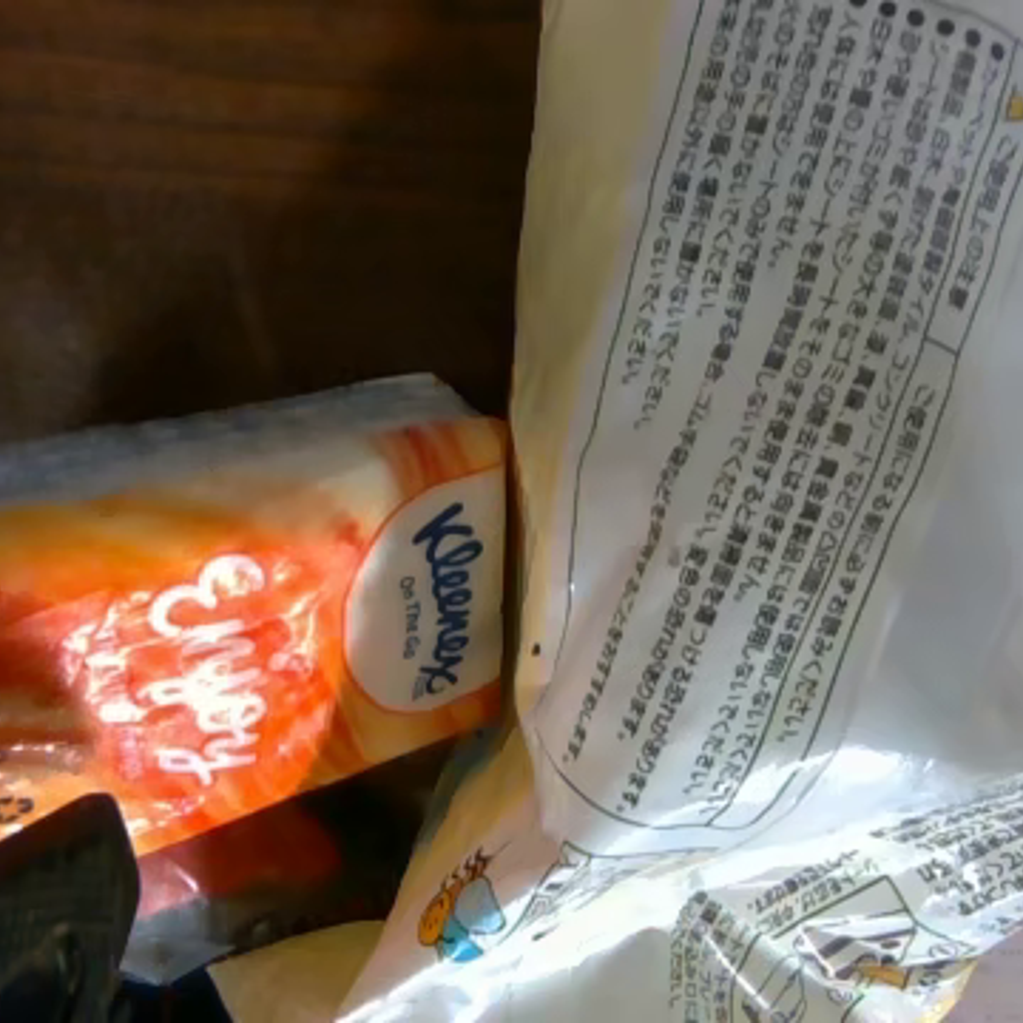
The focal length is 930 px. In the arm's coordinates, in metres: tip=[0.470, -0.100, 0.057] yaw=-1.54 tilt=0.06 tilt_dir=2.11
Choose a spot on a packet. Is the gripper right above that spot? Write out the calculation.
Packet: pixel (171, 612)
Going straight down, the gripper lands at: (584, 831)
Offset right in the image ≈ -0.048 m
Offset up in the image ≈ 0.015 m
Image right, in the arm's axes = (cos(yaw), sin(yaw)) = (cos(-1.54), sin(-1.54)) = (0.031, -1.000)
Image up, in the arm's axes = (-sin(yaw), cos(yaw)) = (1.000, 0.031)
Move = offset right × image right + offset up × image up = -0.048 × (0.031, -1.000) + 0.015 × (1.000, 0.031) = (0.014, 0.048) m
Goal = tip + move = (0.470, -0.100) + (0.014, 0.048) = (0.484, -0.052) m
Distance to move = √(0.014² + 0.048²) = 0.050 m
Lined up (within 0.02 m)? 0.050 ≥ 0.02, so no
